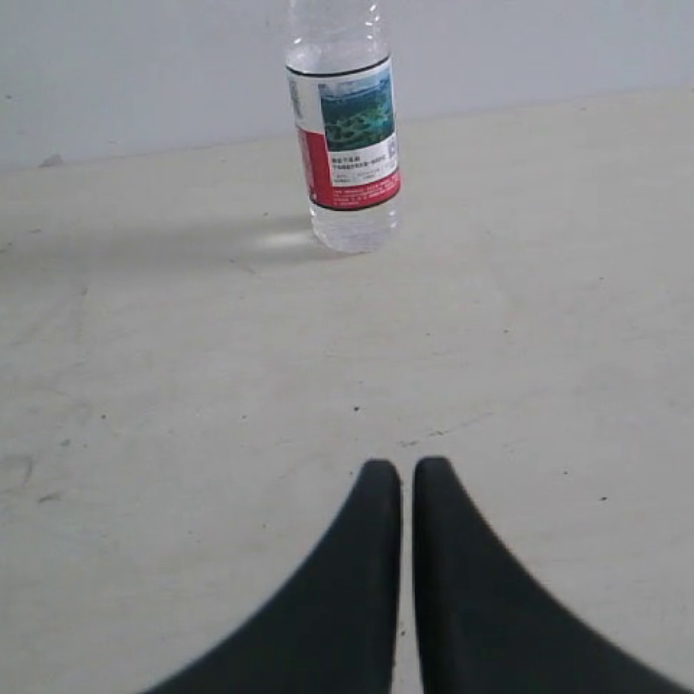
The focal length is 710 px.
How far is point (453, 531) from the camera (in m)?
0.091
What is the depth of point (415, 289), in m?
0.449
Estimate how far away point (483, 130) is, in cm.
63.3
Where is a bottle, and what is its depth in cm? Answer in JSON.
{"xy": [340, 68], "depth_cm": 41.1}
